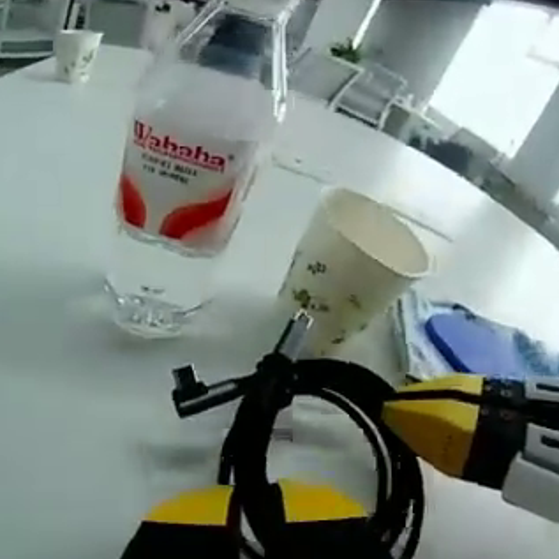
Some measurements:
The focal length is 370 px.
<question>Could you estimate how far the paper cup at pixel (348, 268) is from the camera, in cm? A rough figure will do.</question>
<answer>The paper cup at pixel (348, 268) sits about 17 centimeters away.</answer>
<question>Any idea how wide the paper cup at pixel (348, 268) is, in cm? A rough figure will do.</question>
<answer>Just about 6 centimeters.</answer>
